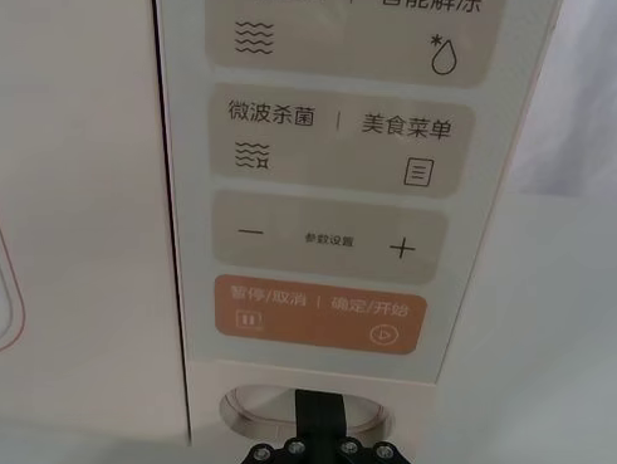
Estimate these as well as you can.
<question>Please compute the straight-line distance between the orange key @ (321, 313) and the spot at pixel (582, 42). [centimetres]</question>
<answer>The distance is about 39.5 centimetres.</answer>
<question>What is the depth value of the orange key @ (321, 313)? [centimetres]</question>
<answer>The depth is 13.8 centimetres.</answer>
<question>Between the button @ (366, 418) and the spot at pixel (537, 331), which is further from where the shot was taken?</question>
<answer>I'd go with the spot at pixel (537, 331).</answer>
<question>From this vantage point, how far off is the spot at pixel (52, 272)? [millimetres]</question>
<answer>It's about 141 millimetres away.</answer>
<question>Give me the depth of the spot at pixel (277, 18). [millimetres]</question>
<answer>Somewhere near 97 millimetres.</answer>
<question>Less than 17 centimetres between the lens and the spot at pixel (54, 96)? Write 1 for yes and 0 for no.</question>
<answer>1</answer>
